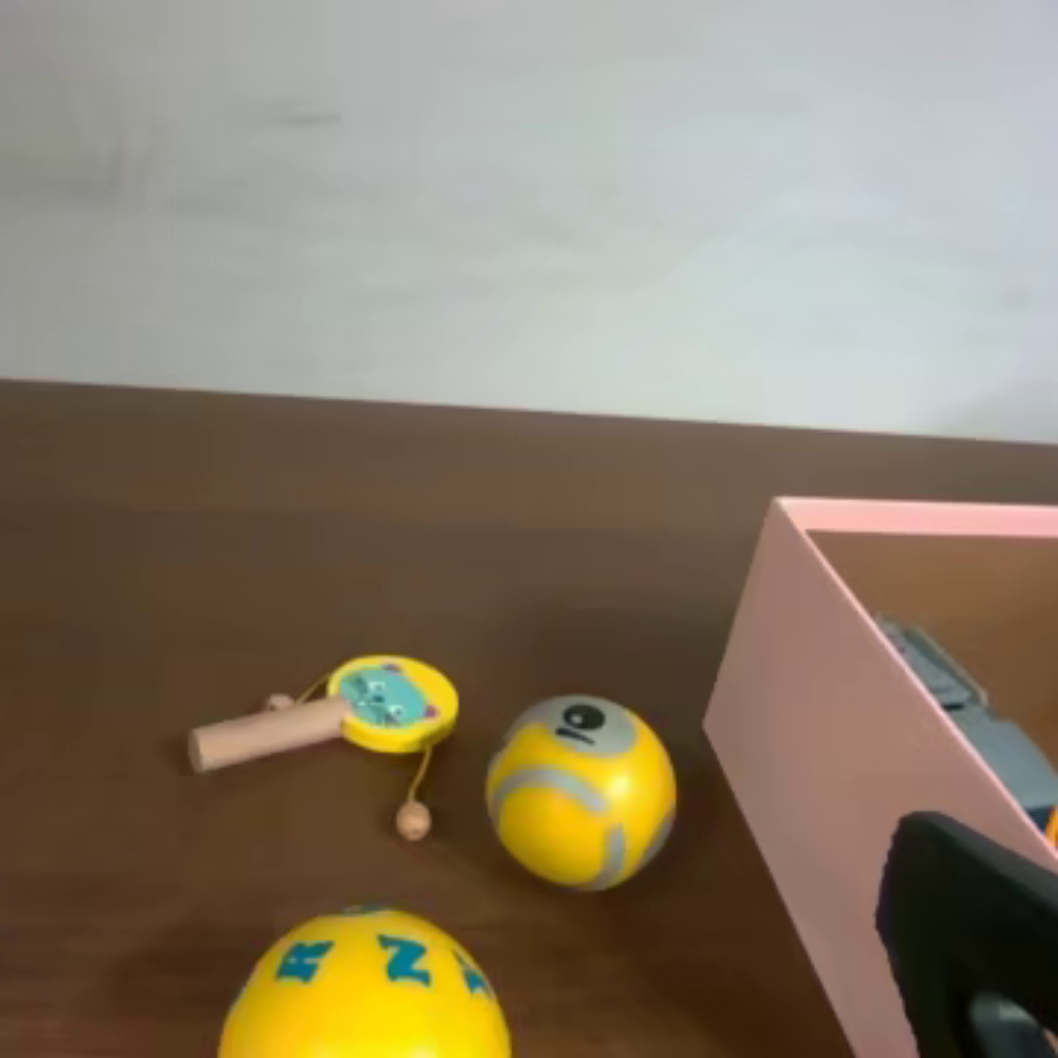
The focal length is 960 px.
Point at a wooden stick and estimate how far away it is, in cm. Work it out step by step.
Position in the image: (301, 724)
Endpoints: (188, 753), (348, 712)
Span in pixels = √((348 - 188)² + (753 - 712)²) = 165 px
Actual span ≈ 5.8 cm
Depth = focal length · actual span / span in pixels = 960 · 5.8 / 165 = 33.7 cm
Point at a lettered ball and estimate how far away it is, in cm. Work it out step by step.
Position in the image: (583, 780)
Endpoints: (538, 875), (628, 710)
Span in pixels = √((628 - 538)² + (875 - 710)²) = 188 px
Actual span ≈ 5.6 cm
Depth = focal length · actual span / span in pixels = 960 · 5.6 / 188 = 28.6 cm
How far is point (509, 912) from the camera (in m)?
0.29
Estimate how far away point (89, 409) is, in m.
0.57
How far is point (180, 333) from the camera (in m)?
0.59
